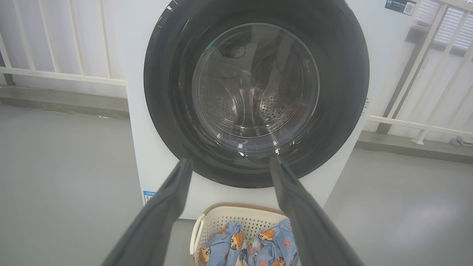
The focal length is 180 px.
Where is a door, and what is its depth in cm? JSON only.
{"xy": [343, 74], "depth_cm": 38.3}
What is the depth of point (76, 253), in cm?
50.1
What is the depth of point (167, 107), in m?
0.42
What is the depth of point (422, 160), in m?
1.39
